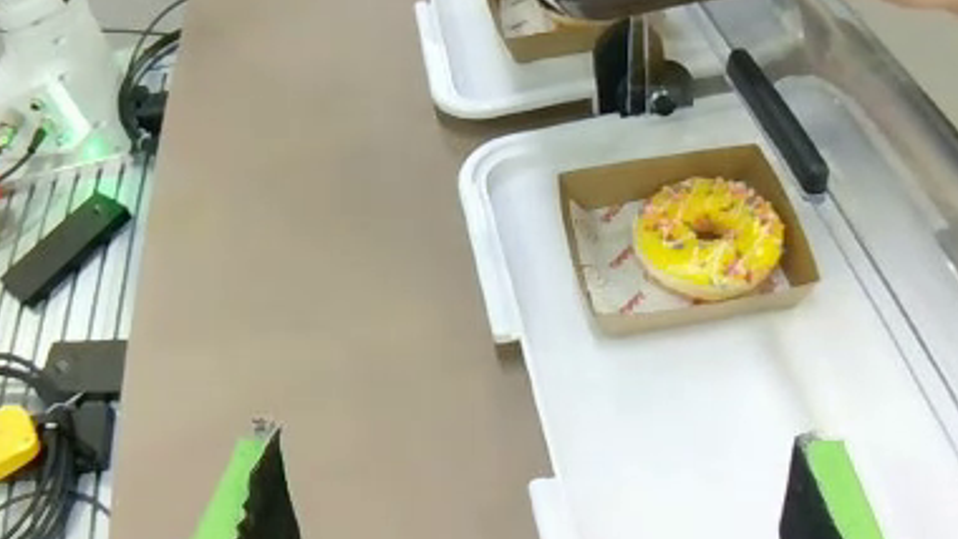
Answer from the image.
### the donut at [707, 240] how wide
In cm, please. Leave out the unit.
9.4

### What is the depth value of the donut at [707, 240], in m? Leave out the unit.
0.566

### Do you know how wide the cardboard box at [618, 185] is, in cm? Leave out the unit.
14.9

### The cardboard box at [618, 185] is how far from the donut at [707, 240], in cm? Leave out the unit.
8.3

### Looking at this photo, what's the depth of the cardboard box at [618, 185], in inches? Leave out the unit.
24.5

